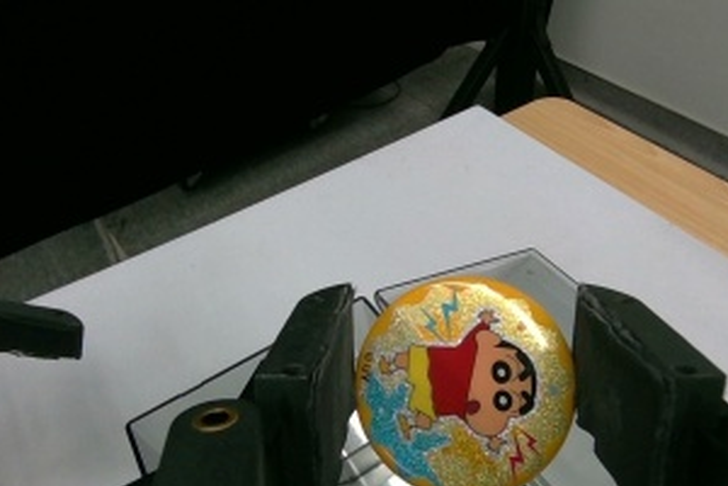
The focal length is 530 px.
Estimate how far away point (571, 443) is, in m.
0.257
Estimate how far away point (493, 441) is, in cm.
8.4
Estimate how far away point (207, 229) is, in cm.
37.5
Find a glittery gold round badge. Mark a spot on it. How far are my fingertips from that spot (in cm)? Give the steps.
Where the fingertips would meet: pixel (460, 322), depth ≈ 11.2 cm
Glittery gold round badge: pixel (464, 370), depth ≈ 8.6 cm
Ahead = object depth - fingertip depth = 8.6 - 11.2 = -2.6 cm
Right of the fingertips ≈ -0.1 cm
Down from the fingertips ≈ 0.6 cm
Total distance = √(ahead² + right² + down²) = √((-2.6)² + (-0.1)² + 0.6²) = 2.7 cm
